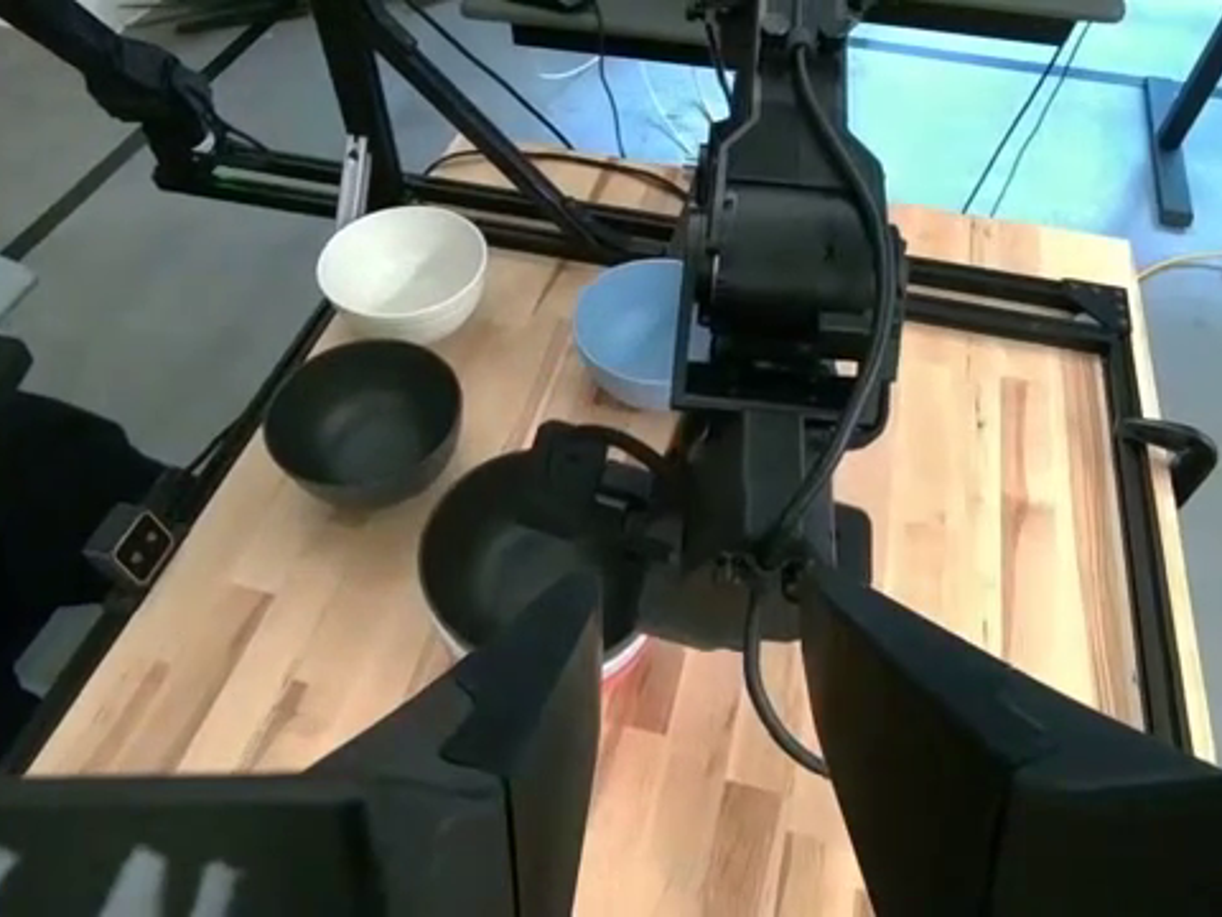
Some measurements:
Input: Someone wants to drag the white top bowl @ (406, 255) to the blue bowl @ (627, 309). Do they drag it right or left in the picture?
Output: right
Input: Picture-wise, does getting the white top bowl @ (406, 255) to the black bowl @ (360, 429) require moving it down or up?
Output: down
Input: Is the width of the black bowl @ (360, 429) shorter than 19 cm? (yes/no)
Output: Yes.
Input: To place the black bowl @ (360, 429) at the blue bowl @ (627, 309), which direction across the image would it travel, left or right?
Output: right
